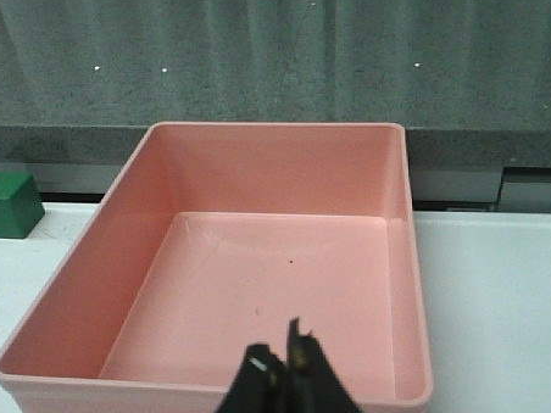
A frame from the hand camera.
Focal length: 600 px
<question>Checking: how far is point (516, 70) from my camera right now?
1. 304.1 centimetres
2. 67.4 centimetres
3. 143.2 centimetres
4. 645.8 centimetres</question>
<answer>2</answer>
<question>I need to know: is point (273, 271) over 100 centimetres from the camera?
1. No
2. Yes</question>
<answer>1</answer>
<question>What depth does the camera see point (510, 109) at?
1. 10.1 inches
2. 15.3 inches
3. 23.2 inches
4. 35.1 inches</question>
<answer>3</answer>
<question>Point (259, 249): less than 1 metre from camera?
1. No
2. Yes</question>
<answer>2</answer>
